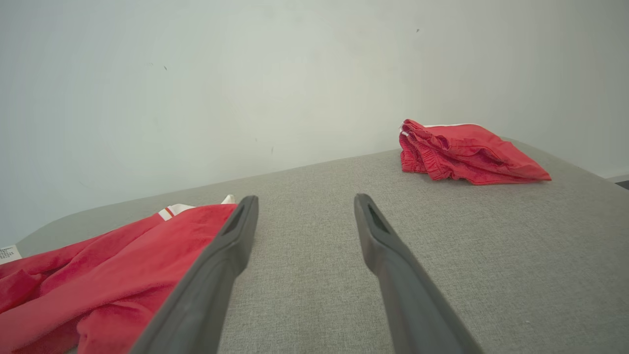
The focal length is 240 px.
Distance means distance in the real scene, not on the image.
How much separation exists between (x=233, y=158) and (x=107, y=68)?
0.351 metres

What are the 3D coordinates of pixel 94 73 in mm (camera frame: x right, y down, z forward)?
(-532, -292, 552)

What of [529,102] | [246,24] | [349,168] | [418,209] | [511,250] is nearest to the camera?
[511,250]

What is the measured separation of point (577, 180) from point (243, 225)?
0.414 m

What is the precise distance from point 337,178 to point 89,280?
12.77 inches

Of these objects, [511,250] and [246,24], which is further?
[246,24]

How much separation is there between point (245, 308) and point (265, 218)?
5.19 inches

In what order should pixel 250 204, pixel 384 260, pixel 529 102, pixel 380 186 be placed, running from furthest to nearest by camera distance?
pixel 529 102
pixel 380 186
pixel 250 204
pixel 384 260

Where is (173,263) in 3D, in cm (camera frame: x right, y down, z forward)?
(-13.4, 6.5, 22.4)

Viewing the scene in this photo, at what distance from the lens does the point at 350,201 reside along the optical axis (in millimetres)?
326

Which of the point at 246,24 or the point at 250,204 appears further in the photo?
the point at 246,24

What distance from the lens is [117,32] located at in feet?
1.688

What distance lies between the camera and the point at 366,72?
552 millimetres

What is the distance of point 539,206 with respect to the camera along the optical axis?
0.848 feet

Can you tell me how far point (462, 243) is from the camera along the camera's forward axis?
23.5 cm

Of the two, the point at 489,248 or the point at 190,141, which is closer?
the point at 489,248

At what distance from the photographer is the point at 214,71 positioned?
0.550 metres

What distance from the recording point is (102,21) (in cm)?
50.5

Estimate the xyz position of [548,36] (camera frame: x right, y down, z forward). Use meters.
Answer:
(0.525, -0.356, 0.509)

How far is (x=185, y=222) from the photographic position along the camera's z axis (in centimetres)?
26.0

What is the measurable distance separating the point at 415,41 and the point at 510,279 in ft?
1.727

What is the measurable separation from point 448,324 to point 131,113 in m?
0.770

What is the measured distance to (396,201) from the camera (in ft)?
1.011
